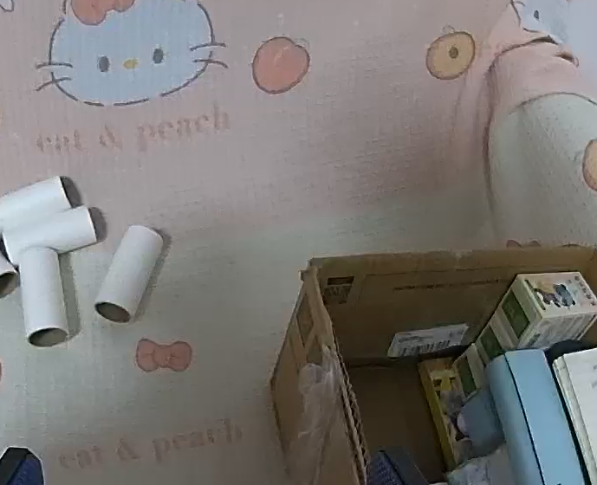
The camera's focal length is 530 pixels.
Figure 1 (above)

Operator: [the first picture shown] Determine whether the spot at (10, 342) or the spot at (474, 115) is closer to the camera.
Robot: The spot at (10, 342).
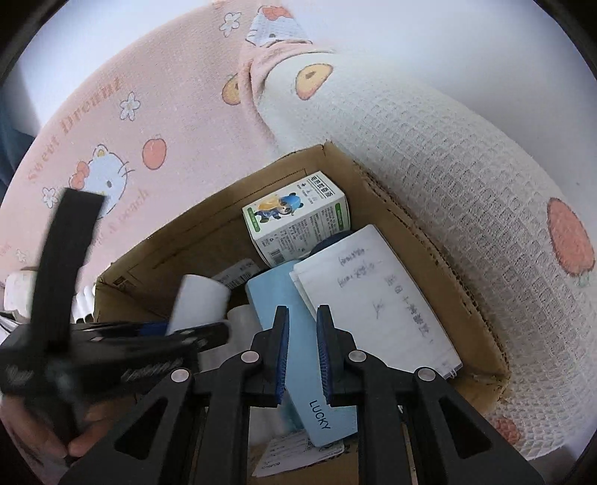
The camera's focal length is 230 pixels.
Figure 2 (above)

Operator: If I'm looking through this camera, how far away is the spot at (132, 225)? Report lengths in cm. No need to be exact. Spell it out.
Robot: Forty-four centimetres.
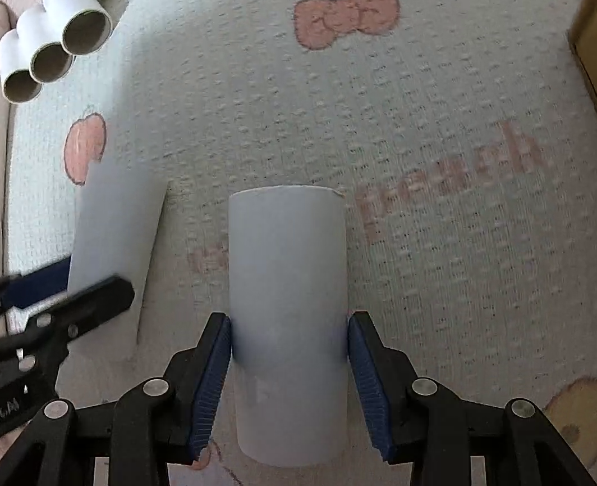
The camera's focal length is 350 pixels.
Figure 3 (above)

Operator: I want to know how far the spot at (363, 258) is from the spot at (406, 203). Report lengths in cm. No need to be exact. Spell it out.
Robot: Three centimetres.
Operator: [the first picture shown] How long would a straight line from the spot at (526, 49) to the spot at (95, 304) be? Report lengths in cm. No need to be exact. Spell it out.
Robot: Fifty-four centimetres.
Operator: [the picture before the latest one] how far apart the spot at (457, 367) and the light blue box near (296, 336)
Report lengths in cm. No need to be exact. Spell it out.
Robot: Thirteen centimetres.
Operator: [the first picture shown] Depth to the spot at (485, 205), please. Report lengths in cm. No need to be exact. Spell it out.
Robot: Sixty centimetres.
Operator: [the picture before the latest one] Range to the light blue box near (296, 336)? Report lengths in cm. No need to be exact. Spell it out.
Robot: Seventeen centimetres.
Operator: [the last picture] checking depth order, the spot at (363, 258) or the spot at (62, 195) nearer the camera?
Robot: The spot at (363, 258).
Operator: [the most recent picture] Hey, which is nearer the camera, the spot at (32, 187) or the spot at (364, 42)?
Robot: The spot at (364, 42).
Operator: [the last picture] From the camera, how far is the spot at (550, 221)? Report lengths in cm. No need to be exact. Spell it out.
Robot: Eleven centimetres.
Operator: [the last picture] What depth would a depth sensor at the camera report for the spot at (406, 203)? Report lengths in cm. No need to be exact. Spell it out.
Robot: Thirteen centimetres.
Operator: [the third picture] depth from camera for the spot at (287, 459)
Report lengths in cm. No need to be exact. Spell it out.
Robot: Ten centimetres.
